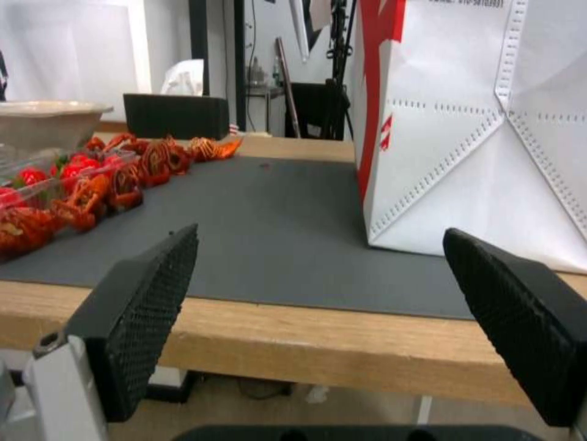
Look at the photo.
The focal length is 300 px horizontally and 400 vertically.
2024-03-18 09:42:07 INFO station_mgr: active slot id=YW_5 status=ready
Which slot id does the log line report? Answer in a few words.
YW_5
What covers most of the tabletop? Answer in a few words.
A dark grey mat
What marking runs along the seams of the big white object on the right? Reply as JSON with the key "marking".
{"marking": "rows of small dots or stitch-like marks"}
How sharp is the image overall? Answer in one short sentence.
The image is somewhat soft and lacks fine detail.
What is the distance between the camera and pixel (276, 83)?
2451 mm.
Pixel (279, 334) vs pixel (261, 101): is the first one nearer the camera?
Yep.
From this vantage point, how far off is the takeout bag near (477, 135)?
230 mm.
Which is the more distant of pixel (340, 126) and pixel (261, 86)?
Pixel (340, 126).
